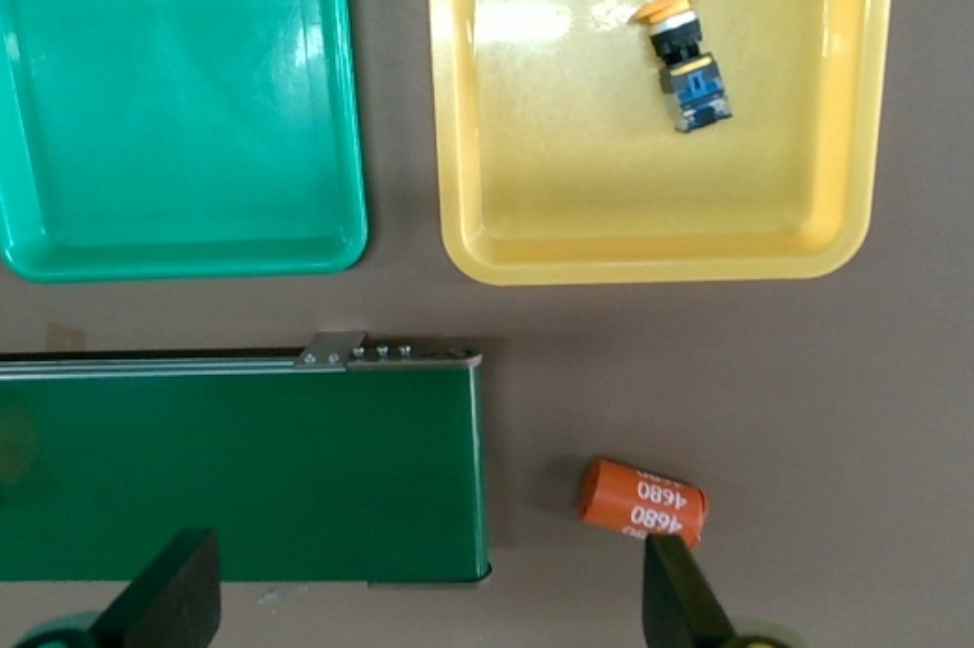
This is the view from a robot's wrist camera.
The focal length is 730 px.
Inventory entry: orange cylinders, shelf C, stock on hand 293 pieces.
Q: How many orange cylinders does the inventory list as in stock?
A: 293 pieces
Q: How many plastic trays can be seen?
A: There are two plastic trays.
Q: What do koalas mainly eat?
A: Koalas mainly eat eucalyptus leaves.
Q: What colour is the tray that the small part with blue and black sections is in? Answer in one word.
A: Yellow
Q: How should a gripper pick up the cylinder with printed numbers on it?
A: Gently, across its curved sides
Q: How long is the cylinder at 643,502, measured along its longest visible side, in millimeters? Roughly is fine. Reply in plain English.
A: It comes to about 85 mm.
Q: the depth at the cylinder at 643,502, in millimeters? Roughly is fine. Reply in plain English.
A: Maybe 489 mm.
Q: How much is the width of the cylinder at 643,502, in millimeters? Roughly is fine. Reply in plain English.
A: Roughly 44 mm.
